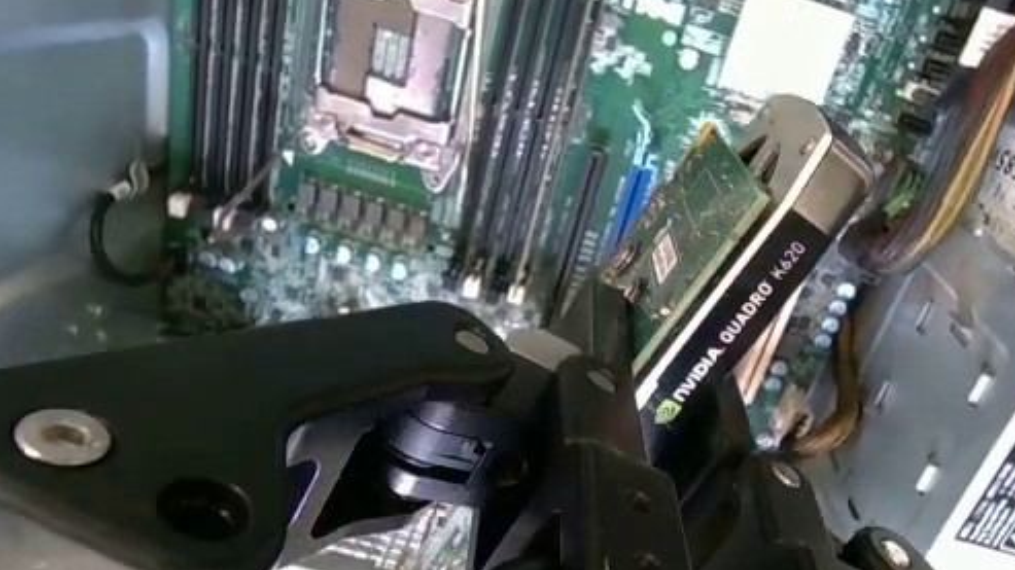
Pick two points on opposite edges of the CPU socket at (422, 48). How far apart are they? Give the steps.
Actual size ~ 7.0 cm
Edges: (315, 37), (481, 55)
Apparent size = sqrt((481 - 315)**2 + (55 - 37)**2) = 167 px
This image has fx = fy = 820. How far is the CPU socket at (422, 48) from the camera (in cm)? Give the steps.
Distance = focal length * actual size / apparent size = 820 * 7.0 / 167 = 34.4 cm
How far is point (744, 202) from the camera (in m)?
0.13
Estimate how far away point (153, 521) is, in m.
0.06
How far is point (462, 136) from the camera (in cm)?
35.5
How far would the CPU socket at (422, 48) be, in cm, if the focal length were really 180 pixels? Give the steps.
Distance = focal length * actual size / apparent size = 180 * 7.0 / 167 = 7.5 cm
